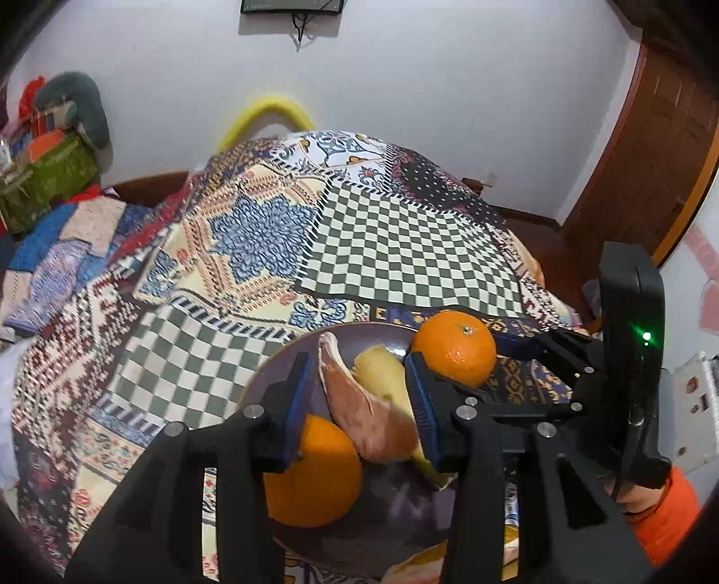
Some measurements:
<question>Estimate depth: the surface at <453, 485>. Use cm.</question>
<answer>Somewhere near 15 cm.</answer>
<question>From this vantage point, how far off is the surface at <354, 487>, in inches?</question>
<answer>Around 4 in.</answer>
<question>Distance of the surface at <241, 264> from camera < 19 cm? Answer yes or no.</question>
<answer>No.</answer>
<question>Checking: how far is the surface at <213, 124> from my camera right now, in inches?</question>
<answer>I'd estimate 37 in.</answer>
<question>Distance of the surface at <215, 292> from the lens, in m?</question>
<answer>It's roughly 0.22 m from the lens.</answer>
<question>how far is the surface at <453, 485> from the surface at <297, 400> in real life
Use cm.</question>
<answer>roughly 14 cm</answer>
